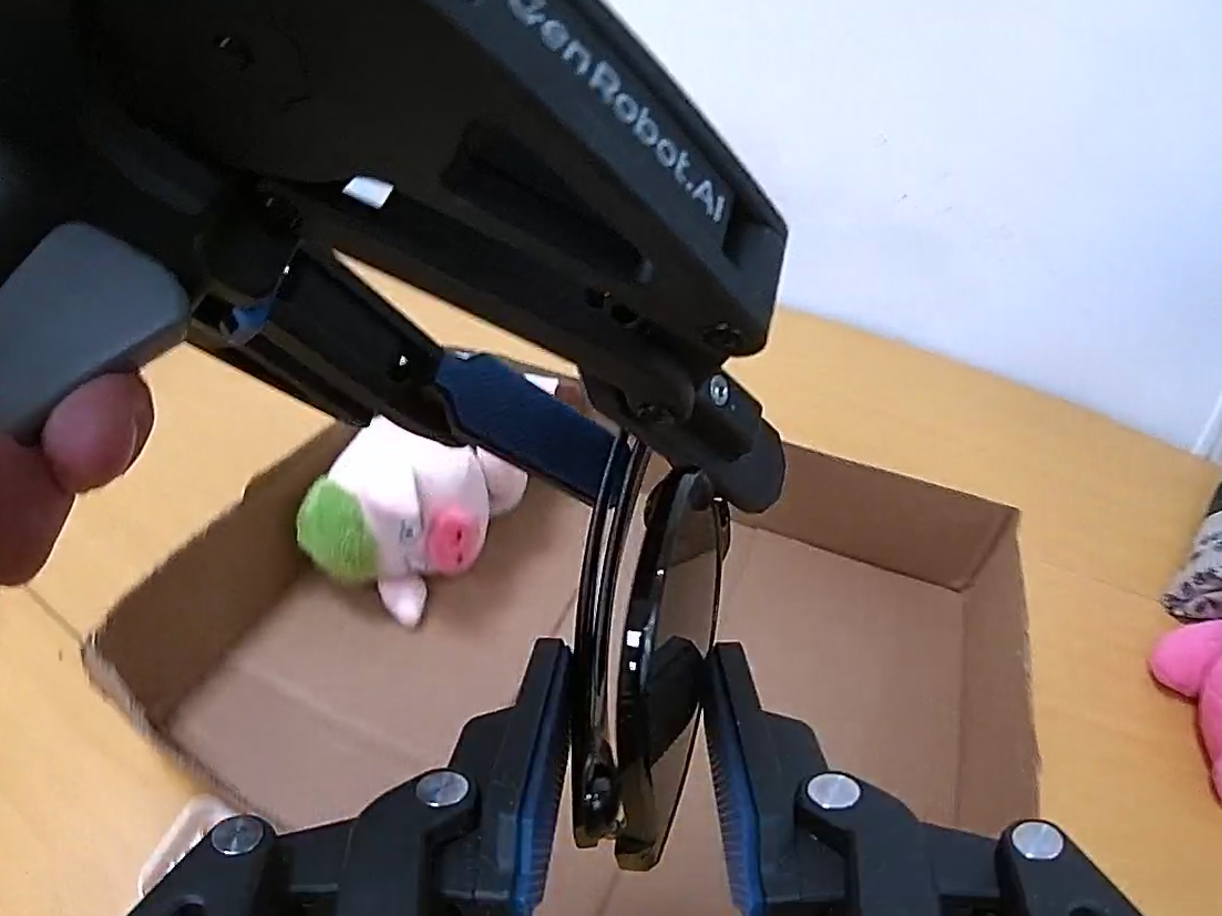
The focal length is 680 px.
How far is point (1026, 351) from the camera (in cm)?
79.8
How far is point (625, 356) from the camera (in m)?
0.091
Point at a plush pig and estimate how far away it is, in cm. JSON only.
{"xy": [401, 506], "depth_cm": 33.1}
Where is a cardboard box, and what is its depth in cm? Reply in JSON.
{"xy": [875, 607], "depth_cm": 44.0}
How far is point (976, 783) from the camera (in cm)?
30.9
